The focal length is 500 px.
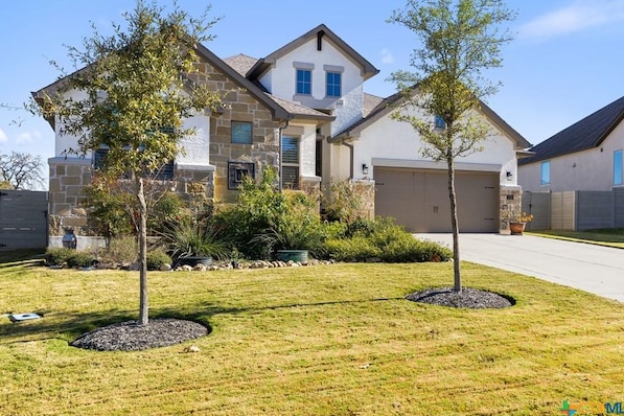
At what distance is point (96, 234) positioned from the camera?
1258 centimetres

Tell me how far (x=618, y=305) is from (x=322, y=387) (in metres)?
5.54

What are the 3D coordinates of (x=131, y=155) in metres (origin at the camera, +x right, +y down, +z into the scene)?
(-2.12, -0.62, 5.86)

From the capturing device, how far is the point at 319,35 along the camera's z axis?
19.7 meters

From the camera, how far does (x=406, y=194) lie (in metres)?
19.4

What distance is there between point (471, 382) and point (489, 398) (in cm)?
35

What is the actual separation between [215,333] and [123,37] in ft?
12.7

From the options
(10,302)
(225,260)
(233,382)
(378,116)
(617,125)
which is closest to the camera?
(233,382)

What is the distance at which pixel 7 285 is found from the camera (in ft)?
29.7

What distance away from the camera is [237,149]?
574 inches

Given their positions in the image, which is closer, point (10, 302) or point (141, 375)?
point (141, 375)

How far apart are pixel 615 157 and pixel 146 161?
25.2 metres

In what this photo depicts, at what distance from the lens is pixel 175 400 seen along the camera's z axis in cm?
433

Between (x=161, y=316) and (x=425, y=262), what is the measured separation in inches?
257

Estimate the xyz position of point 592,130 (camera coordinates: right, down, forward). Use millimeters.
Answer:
(15462, -4298, 27509)

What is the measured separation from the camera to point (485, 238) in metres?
17.6

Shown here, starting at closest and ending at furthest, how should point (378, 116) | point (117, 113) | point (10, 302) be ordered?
point (117, 113) → point (10, 302) → point (378, 116)

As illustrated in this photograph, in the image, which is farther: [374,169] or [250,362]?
[374,169]

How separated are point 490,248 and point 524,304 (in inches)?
296

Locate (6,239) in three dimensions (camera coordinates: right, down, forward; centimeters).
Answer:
(-926, 97, 1519)

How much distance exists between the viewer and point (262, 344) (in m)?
5.80

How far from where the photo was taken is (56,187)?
12.5 metres
